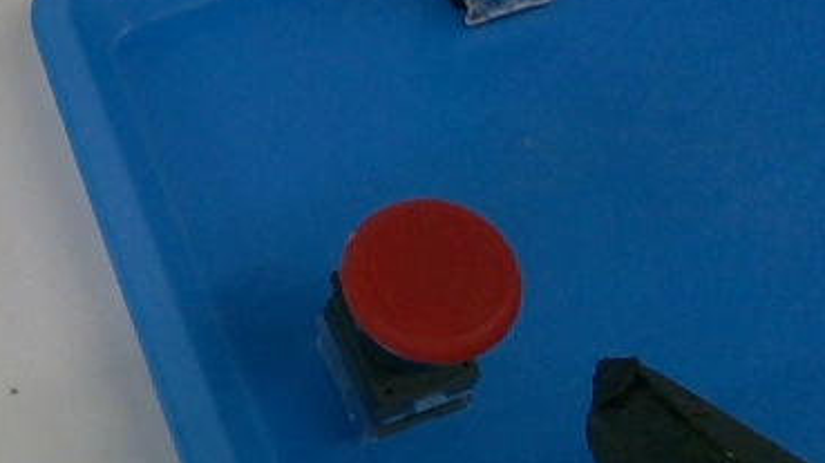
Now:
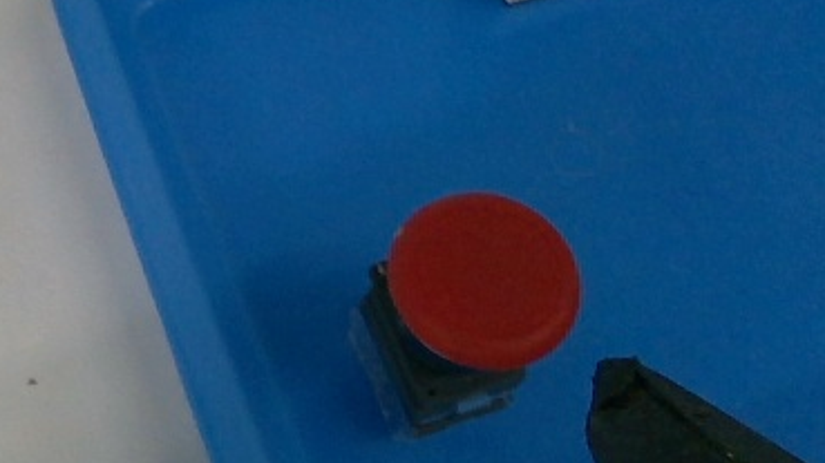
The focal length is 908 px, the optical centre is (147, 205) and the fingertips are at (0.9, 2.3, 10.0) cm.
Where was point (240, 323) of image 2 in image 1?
[212, 333]
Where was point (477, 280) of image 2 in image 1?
[426, 279]
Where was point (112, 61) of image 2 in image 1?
[90, 84]
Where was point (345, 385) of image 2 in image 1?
[313, 392]
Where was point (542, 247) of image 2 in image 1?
[485, 247]
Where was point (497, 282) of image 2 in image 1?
[445, 281]
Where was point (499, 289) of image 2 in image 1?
[447, 287]
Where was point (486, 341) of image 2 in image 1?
[434, 337]
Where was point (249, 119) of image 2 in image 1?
[221, 139]
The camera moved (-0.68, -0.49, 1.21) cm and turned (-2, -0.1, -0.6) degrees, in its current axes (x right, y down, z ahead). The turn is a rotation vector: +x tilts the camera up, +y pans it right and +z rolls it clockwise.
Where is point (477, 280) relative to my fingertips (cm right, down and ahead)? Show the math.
Match in image 1: (426, 279)
Lens distortion: small
Without the rotation = (426, 279) rotated by (2, 0.1, 0.6) degrees = (426, 250)
Shift in x = 426 - 477 = -51 px
Pixels from centre = 426 - 147 = 279 px
Depth = (focal length · move right - pixels from centre · move ahead) / shift = (908 · (-0.68) - 279 · 1.21) / (-51) = (-617.44 - 337.59) / (-51) = -955.03 / (-51) = 18.7 cm
Right of the camera = (x - centre x) · depth / focal length = (477 - 147) · 18.7 / 908 = 6.8 cm
Down from the camera = (y - centre y) · depth / focal length = (280 - 205) · 18.7 / 908 = 1.5 cm
Offset = (right, down, depth) - fingertips = (6.8, 1.5, 18.7) - (0.9, 2.3, 10.0) = (5.9, -0.8, 8.7) cm
Between the fingers? no
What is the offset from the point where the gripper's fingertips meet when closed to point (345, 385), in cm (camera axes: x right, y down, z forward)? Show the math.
Match in image 1: (313, 392)
Lens distortion: small
Without the rotation = (313, 392) rotated by (2, 0.1, 0.6) degrees = (312, 361)
Shift in x = 312 - 345 = -33 px
Pixels from centre = 312 - 147 = 165 px
Depth = (focal length · move right - pixels from centre · move ahead) / shift = (908 · (-0.68) - 165 · 1.21) / (-33) = (-617.44 - 199.65) / (-33) = -817.09 / (-33) = 24.8 cm
Right of the camera = (x - centre x) · depth / focal length = (345 - 147) · 24.8 / 908 = 5.4 cm
Down from the camera = (y - centre y) · depth / focal length = (385 - 205) · 24.8 / 908 = 4.9 cm
Offset = (right, down, depth) - fingertips = (5.4, 4.9, 24.8) - (0.9, 2.3, 10.0) = (4.5, 2.6, 14.8) cm
Between the fingers? no
